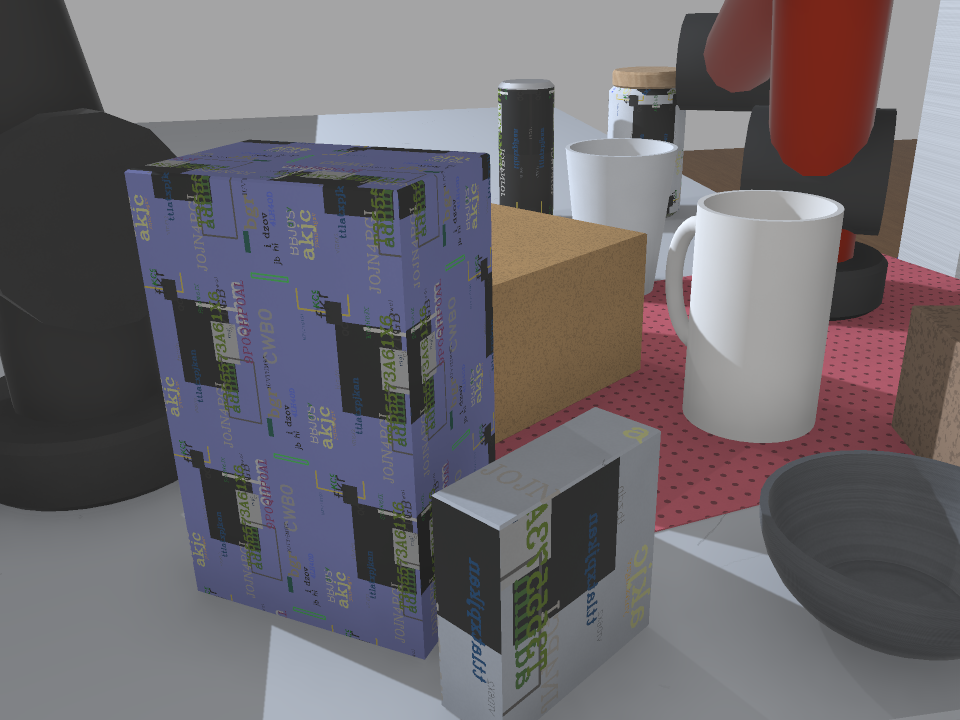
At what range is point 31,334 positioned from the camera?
15.74 inches

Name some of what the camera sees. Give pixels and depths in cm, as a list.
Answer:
- bowl (873, 544): 35.7 cm
- can (526, 144): 83.5 cm

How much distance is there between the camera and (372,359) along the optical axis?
274 mm

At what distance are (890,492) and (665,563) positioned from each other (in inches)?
3.73

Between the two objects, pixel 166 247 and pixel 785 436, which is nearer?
pixel 166 247

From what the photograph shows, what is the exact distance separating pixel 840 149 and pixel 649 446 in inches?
14.18

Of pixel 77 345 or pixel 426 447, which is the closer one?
pixel 426 447

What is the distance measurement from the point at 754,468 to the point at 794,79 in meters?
0.248

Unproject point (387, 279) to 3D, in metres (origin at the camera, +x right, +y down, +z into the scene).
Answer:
(-0.027, -0.024, 0.261)

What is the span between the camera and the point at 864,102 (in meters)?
0.540

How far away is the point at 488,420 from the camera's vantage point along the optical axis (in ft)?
1.102

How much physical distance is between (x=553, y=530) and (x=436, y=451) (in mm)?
53

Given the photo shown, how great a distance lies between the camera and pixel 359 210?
256 mm

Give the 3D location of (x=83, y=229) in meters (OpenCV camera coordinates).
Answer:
(-0.167, -0.055, 0.376)

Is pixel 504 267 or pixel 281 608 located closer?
pixel 281 608

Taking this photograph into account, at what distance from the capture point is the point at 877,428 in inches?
18.31

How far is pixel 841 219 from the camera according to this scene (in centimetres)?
42.4

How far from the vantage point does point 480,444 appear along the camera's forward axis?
33.2cm
